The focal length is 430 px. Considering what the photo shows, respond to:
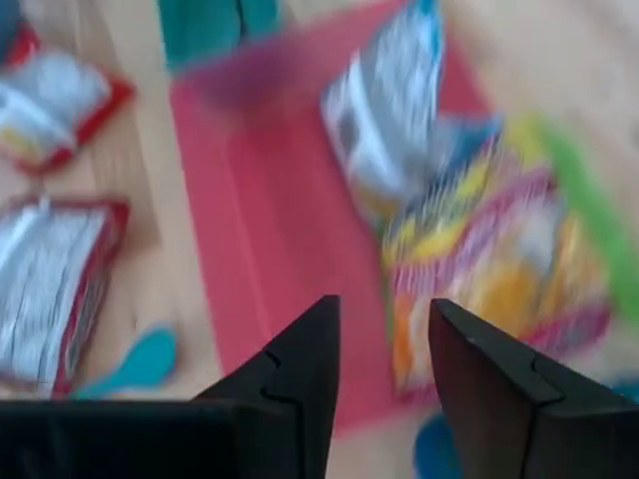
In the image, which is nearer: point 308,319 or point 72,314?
point 308,319

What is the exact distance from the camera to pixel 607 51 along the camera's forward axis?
313mm

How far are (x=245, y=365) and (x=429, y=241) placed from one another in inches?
6.70

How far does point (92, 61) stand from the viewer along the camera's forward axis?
0.43m

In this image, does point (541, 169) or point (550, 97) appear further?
point (550, 97)

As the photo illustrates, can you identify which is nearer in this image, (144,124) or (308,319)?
(308,319)

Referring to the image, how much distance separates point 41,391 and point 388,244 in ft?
0.80

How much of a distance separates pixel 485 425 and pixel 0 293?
12.89 inches

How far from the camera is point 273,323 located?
0.29 meters

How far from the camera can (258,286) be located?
305 mm

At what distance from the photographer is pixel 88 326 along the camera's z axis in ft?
1.02

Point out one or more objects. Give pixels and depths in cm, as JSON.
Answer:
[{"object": "pink tray", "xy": [258, 212], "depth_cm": 32.8}, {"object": "yellow packet", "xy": [506, 266], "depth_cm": 18.7}]

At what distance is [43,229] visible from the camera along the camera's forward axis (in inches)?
12.58

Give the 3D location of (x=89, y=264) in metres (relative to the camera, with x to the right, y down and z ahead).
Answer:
(-0.159, 0.017, 0.310)

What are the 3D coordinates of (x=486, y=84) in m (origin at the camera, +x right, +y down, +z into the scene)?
(0.129, -0.119, 0.326)

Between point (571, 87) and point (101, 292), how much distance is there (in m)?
0.38

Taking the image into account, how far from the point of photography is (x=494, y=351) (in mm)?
72

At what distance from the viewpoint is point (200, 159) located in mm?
303
